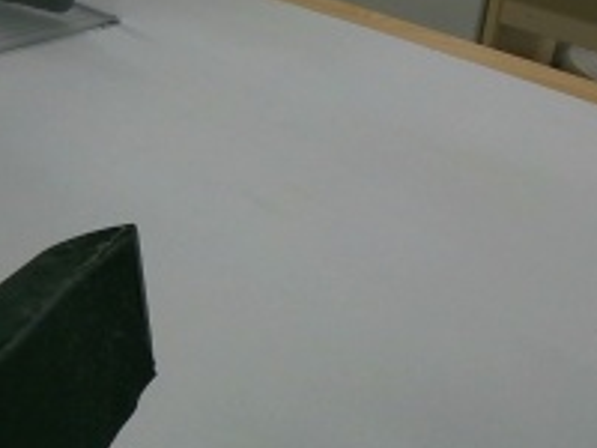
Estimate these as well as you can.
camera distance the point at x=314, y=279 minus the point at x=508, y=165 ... -7.1 centimetres
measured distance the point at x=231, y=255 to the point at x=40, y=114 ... 14.5 centimetres
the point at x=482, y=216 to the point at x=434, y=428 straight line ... 11.5 centimetres
